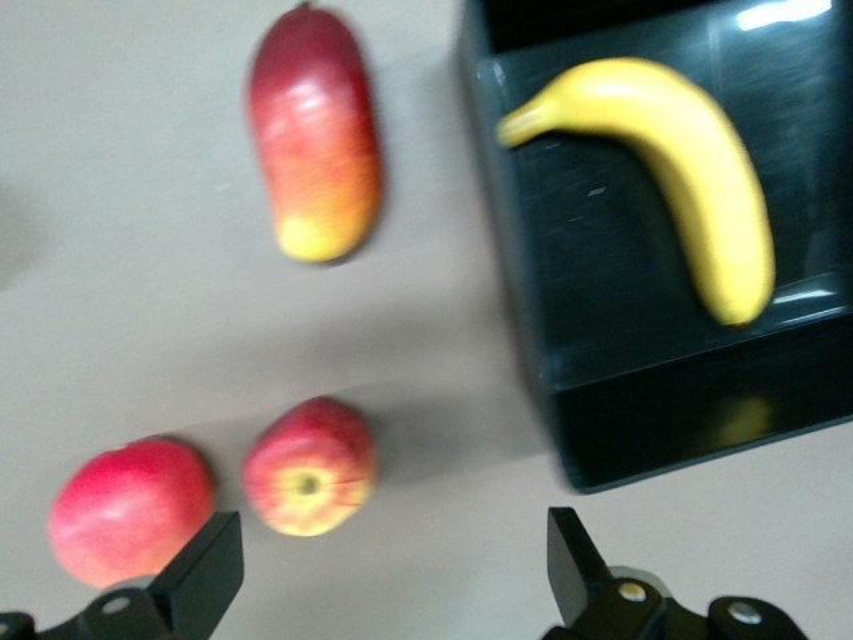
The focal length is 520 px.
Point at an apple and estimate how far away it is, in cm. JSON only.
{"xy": [309, 470], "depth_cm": 26.7}
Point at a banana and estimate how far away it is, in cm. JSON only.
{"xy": [635, 100], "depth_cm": 26.7}
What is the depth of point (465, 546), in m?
0.358
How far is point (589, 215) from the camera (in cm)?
31.3
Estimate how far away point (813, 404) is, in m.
0.268
